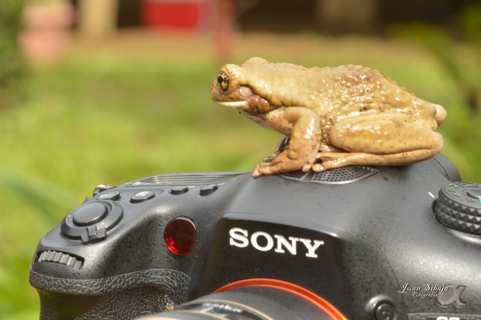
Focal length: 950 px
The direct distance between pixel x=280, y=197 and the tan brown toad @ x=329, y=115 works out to 34 mm.
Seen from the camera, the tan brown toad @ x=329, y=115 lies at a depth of 266 mm.
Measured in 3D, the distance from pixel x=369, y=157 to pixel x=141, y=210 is 66 mm.
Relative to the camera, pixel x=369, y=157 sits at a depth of 253 mm.
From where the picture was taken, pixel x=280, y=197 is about 245 mm away.
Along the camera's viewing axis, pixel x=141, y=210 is 267 mm out.
